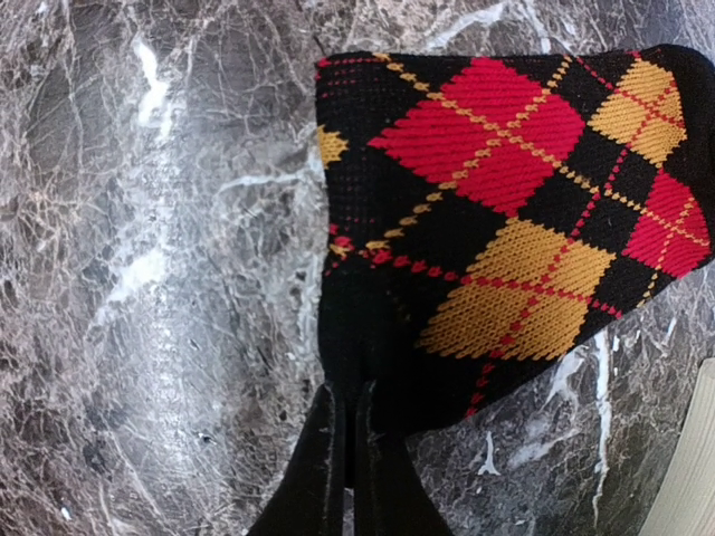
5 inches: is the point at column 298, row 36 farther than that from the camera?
No.
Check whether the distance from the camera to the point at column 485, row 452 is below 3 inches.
No.
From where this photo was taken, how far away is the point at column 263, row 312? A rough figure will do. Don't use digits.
Four inches.
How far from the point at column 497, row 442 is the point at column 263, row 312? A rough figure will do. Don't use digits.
Three inches.
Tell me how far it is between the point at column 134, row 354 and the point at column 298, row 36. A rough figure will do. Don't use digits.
Four inches.
